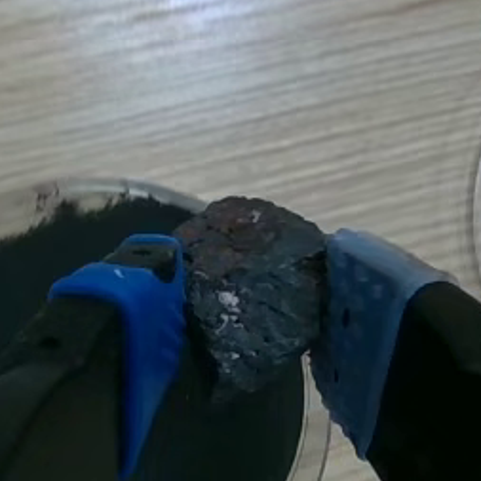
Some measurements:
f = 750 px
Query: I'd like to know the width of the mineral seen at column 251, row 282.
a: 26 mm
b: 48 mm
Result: a: 26 mm
